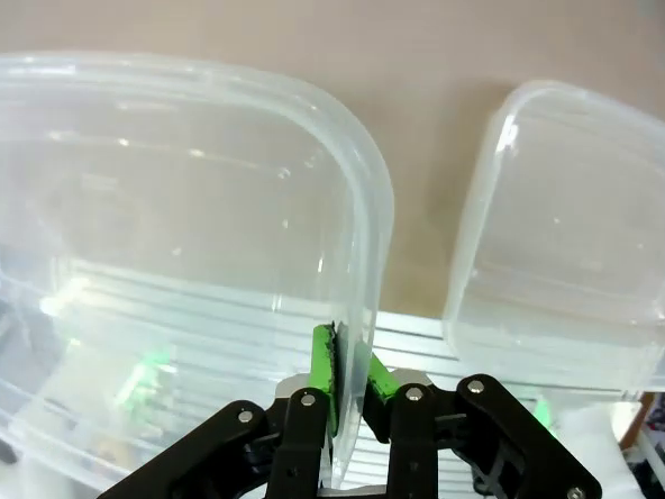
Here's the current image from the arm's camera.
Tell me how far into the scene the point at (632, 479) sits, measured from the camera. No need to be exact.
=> 41 cm
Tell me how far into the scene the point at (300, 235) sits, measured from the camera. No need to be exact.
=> 33 cm
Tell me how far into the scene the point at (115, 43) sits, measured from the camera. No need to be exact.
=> 31 cm
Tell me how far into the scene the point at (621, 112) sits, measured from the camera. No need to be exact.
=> 29 cm
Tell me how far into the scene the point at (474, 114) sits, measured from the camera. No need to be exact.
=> 31 cm
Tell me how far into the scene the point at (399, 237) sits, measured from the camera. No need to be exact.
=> 35 cm
